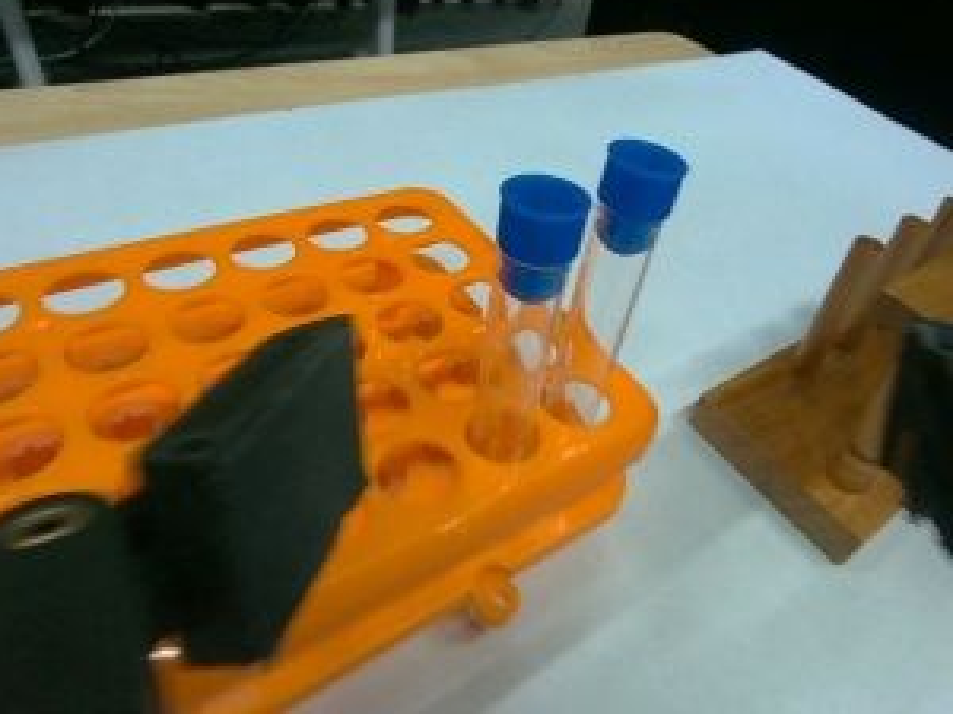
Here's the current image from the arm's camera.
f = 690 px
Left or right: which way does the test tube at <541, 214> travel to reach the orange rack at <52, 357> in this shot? left
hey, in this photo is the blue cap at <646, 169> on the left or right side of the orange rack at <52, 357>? right
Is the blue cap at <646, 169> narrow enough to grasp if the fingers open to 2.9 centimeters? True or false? true
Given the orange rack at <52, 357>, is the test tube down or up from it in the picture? up
